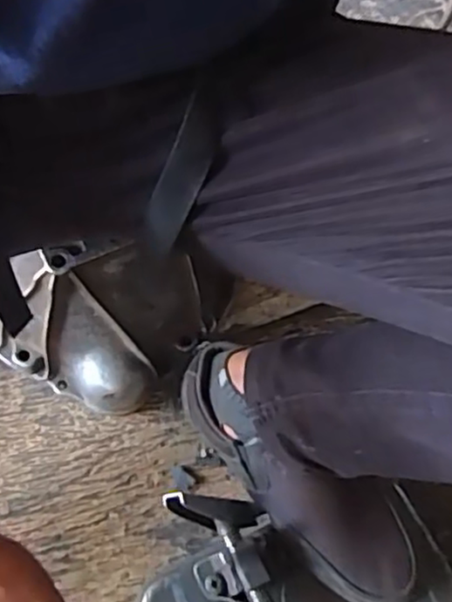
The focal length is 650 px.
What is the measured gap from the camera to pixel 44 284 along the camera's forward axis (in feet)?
1.836

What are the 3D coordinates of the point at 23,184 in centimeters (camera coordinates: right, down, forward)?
(-12.5, -7.2, 38.5)

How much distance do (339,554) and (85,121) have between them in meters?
0.378

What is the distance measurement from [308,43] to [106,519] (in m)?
0.460

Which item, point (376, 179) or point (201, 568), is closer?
point (376, 179)

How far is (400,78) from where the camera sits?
0.356 metres

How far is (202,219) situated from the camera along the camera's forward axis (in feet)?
1.263

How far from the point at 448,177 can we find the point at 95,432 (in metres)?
0.456

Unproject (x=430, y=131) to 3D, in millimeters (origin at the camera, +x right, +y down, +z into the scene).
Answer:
(94, -81, 332)

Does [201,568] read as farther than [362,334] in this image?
Yes

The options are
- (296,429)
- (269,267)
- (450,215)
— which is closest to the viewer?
(450,215)

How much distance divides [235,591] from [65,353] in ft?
0.855

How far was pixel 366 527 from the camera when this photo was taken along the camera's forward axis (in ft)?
1.762

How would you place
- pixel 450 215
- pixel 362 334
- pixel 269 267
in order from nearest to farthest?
pixel 450 215 < pixel 269 267 < pixel 362 334

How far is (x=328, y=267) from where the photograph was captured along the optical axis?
364 mm

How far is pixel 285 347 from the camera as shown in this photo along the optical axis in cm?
51.3

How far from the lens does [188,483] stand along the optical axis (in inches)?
25.40

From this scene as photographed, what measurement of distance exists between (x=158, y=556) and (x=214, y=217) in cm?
38.1

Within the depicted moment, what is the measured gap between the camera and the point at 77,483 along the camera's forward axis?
636 millimetres

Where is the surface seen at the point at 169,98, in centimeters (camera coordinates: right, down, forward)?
(-3.4, -11.5, 36.8)

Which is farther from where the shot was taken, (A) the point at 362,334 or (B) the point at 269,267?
(A) the point at 362,334

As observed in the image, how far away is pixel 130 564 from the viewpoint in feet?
2.007

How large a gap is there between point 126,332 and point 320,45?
1.043 ft
